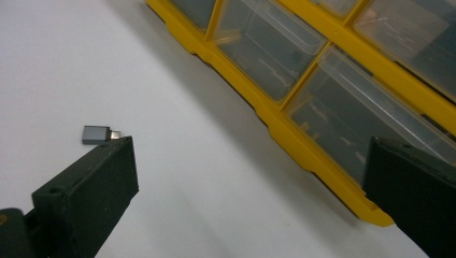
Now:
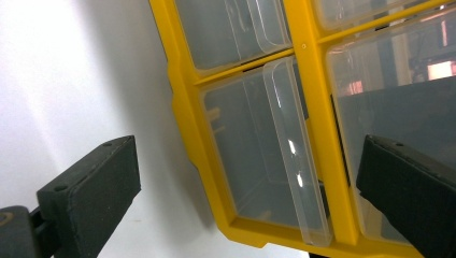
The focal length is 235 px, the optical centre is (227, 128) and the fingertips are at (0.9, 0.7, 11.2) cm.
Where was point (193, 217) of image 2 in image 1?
[334, 218]
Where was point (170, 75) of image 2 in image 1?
[261, 115]
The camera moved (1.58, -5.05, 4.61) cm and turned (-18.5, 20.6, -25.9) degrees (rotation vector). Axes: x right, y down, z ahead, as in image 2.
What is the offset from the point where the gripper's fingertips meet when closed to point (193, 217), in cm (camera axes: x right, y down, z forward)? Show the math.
Match in image 1: (334, 218)
Lens distortion: small
Corrected for the turn = (334, 218) rotated by (18.5, -20.6, 25.9) degrees = (214, 151)
Disparity in y = 151 - 217 = -66 px
Pixels from centre = 151 - 128 = 23 px
Depth = (focal length * move down - pixels from centre * move ahead) / disparity = (235 * (-5.05) - 23 * 4.61) / (-66) = (-1186.75 - 106.03) / (-66) = -1292.78 / (-66) = 19.6 cm
Right of the camera = (x - centre x) * depth / focal length = (193 - 227) * 19.6 / 235 = -2.8 cm
Down from the camera = (y - centre y) * depth / focal length = (217 - 128) * 19.6 / 235 = 7.4 cm
From the fingertips = (right, down, depth) - fingertips = (-2.8, 7.4, 19.6) - (0.9, 0.7, 11.2) = (-3.7, 6.7, 8.4) cm
Between the fingers? no
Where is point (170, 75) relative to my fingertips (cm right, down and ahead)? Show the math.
Match in image 1: (261, 115)
Lens distortion: small
Corrected for the turn = (261, 115) rotated by (18.5, -20.6, 25.9) degrees = (198, 34)
Disparity in y = 34 - 75 = -41 px
Pixels from centre = 34 - 128 = -94 px
Depth = (focal length * move down - pixels from centre * move ahead) / disparity = (235 * (-5.05) - (-94) * 4.61) / (-41) = (-1186.75 - (-433.34)) / (-41) = -753.41 / (-41) = 18.4 cm
Right of the camera = (x - centre x) * depth / focal length = (170 - 227) * 18.4 / 235 = -4.5 cm
Down from the camera = (y - centre y) * depth / focal length = (75 - 128) * 18.4 / 235 = -4.1 cm
From the fingertips = (right, down, depth) - fingertips = (-4.5, -4.1, 18.4) - (0.9, 0.7, 11.2) = (-5.4, -4.8, 7.2) cm
Between the fingers? no
